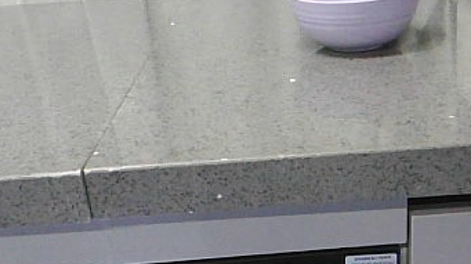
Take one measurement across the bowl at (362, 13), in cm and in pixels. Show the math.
Actual span ≈ 11.4 cm
Opposite edges: (294, 13), (413, 13)
Apparent span = 413 − 294 = 119 px
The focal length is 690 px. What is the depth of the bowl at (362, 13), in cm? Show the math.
Distance from the camera = focal length × actual span ÷ apparent span = 690 × 11.4 ÷ 119 = 66.1 cm
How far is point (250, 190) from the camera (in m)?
0.48
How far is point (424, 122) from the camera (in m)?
0.52
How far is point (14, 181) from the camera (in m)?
0.48
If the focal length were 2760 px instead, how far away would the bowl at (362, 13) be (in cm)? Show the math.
Distance from the camera = focal length × actual span ÷ apparent span = 2760 × 11.4 ÷ 119 = 264.4 cm
